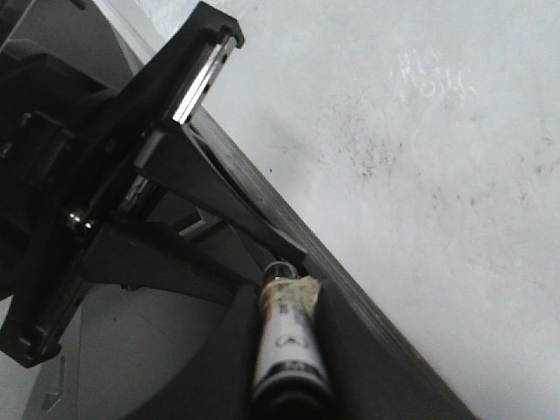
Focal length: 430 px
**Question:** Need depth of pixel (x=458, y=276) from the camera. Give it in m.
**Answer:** 0.199 m.

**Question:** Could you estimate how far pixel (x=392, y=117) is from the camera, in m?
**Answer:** That's 0.224 m.

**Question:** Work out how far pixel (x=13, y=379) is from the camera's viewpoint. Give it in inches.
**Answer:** I'd say 15.4 in.

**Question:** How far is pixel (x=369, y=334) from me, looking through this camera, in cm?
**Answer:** Roughly 8.3 cm from the viewpoint.

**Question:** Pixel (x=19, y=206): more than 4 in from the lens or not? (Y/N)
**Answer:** Y

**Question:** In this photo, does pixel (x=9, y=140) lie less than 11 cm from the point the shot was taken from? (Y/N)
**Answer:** N

